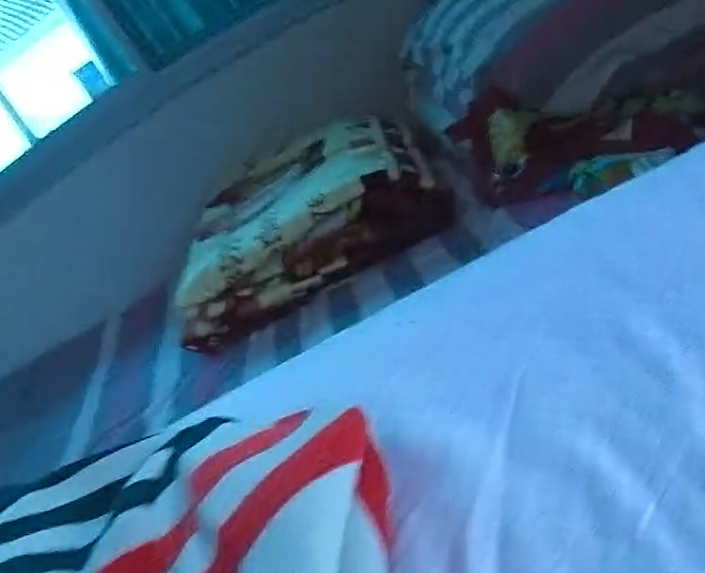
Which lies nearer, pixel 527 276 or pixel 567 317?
pixel 567 317

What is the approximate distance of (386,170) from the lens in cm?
115.9

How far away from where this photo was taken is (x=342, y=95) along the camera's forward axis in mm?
1733

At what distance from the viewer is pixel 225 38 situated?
1695 millimetres

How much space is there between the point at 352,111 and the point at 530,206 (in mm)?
781

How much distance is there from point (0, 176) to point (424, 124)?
1076mm

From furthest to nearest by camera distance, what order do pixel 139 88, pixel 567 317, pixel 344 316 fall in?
pixel 139 88, pixel 344 316, pixel 567 317

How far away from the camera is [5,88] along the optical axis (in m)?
1.749

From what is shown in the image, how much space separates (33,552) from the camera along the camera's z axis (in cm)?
28.2

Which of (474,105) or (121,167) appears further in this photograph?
(121,167)

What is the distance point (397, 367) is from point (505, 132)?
89.3 cm

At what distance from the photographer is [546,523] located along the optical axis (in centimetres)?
21.4

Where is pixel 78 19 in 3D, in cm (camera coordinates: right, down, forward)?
(-69.1, -74.3, 169.4)

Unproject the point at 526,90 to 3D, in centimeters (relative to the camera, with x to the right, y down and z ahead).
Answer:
(29.3, -33.9, 114.6)

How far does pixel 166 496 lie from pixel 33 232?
1648 mm

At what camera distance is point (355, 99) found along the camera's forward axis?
173.9cm

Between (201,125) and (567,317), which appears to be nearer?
(567,317)

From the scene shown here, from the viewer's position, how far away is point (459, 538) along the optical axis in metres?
0.226

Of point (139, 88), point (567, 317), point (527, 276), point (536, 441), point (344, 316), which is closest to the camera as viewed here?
point (536, 441)

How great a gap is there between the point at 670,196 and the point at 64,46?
175.9 centimetres

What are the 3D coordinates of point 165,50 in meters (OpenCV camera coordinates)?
(-0.461, -0.631, 1.733)

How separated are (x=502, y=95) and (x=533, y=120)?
7.2cm

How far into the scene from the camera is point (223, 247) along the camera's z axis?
124.2 centimetres
